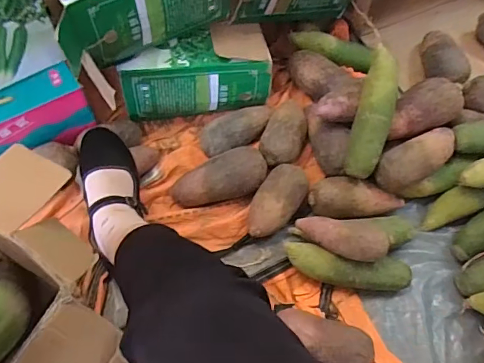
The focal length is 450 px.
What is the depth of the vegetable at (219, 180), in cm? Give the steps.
Edge pixels: (173, 200), (265, 160)
Real size ≈ 17.0 cm
Size in the image = √((265 - 173)² + (200 - 160)²) = 100 px
Distance = focal length × real size / size in the image = 450 × 17.0 / 100 = 76.5 cm
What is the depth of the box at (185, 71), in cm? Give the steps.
Edge pixels: (121, 87), (272, 60)
Real size ≈ 28.1 cm
Size in the image = √((272 - 121)² + (87 - 60)²) = 153 px
Distance = focal length × real size / size in the image = 450 × 28.1 / 153 = 82.6 cm
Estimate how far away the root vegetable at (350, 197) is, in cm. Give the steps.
Edge pixels: (308, 199), (403, 200)
Real size ≈ 16.0 cm
Size in the image = √((403 - 308)² + (200 - 199)²) = 95 px
Distance = focal length × real size / size in the image = 450 × 16.0 / 95 = 75.8 cm
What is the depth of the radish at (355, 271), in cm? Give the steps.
Edge pixels: (286, 256), (412, 278)
Real size ≈ 20.3 cm
Size in the image = √((412 - 286)² + (278 - 256)²) = 128 px
Distance = focal length × real size / size in the image = 450 × 20.3 / 128 = 71.4 cm
